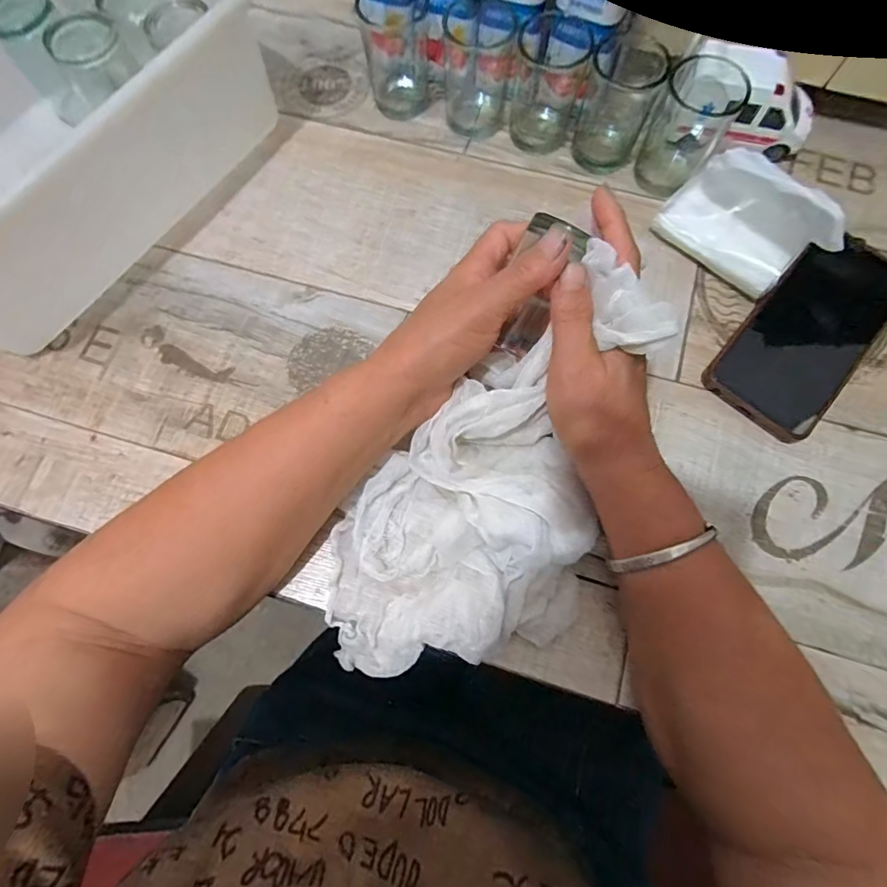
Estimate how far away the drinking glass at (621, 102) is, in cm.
35.9
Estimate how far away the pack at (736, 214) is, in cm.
33.2
